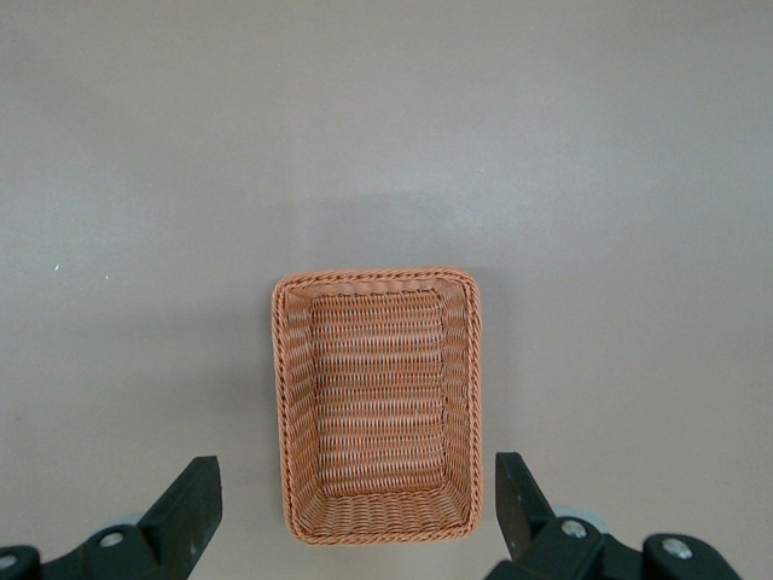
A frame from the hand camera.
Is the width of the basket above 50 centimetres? No.
